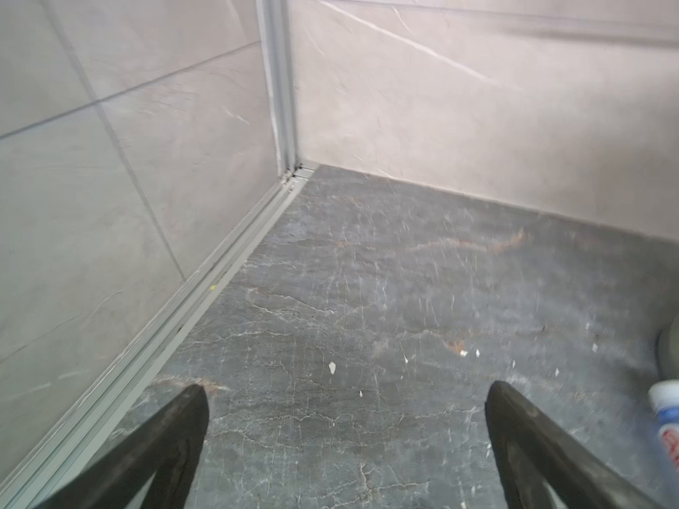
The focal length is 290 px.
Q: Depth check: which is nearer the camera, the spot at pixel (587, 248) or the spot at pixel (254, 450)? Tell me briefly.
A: the spot at pixel (254, 450)
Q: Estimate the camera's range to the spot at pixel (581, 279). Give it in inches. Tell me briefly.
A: It's about 13.6 in away.
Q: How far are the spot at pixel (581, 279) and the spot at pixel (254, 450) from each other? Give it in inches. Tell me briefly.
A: It's about 15.8 in.
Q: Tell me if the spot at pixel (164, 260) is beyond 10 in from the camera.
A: Yes.
